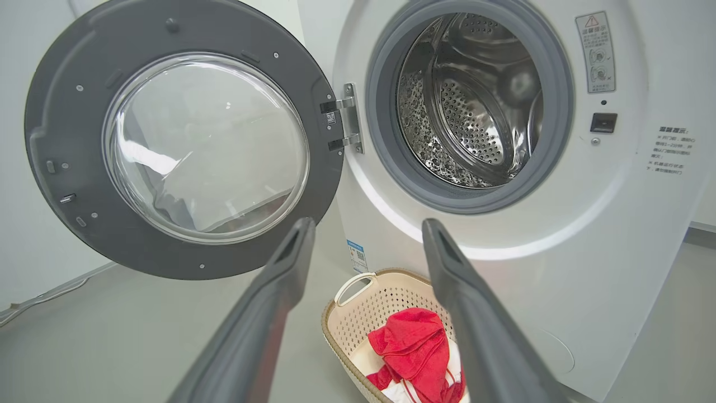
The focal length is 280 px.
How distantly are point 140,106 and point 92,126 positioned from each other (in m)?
0.065

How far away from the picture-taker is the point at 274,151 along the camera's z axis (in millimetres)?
477

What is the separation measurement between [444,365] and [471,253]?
0.194 metres

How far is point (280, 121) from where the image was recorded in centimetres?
46.6

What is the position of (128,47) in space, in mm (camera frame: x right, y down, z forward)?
(-294, -225, 348)

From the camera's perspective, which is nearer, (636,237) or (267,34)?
(636,237)

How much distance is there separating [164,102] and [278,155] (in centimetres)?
17.5

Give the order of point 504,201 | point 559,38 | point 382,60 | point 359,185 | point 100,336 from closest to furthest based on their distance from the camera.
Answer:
1. point 559,38
2. point 504,201
3. point 382,60
4. point 359,185
5. point 100,336

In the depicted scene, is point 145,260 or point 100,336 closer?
point 145,260

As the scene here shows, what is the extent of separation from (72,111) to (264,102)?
0.806 ft

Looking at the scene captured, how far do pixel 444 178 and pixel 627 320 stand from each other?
1.100 ft

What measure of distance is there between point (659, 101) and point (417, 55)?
0.330 metres

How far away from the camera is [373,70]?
1.554 ft

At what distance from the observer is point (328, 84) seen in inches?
19.75

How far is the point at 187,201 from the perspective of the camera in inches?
17.08

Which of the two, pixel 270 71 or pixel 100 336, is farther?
pixel 100 336

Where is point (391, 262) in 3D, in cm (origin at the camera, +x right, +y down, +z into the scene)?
(8.4, 9.8, 64.3)

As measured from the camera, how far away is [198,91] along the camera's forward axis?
1.309 feet

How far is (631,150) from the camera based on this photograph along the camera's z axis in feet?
0.891

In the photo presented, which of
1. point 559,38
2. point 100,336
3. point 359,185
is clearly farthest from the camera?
point 100,336

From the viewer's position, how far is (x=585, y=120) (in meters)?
0.298

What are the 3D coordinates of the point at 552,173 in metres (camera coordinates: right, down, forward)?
(0.252, -0.059, 0.344)

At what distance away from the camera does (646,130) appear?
0.255 meters
